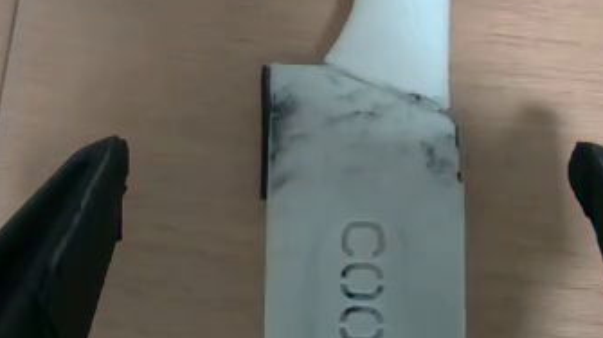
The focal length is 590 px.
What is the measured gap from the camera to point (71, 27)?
0.147 meters

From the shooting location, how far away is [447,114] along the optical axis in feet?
0.452

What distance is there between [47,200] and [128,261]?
38 millimetres

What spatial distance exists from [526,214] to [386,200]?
4.1 cm

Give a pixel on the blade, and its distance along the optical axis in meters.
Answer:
(366, 335), 0.119 meters

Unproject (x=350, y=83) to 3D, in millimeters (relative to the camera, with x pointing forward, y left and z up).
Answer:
(132, -11, 19)

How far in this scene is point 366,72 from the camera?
13.2 centimetres

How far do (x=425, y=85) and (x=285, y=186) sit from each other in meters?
0.041

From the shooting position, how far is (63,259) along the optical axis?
92 millimetres

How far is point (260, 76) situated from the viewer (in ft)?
0.484

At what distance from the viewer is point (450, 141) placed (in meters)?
0.133

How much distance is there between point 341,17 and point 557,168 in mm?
67

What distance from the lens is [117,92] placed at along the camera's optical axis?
0.144m

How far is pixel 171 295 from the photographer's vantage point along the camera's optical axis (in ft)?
0.435

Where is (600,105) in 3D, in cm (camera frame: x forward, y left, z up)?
(15.2, -7.8, 1.7)
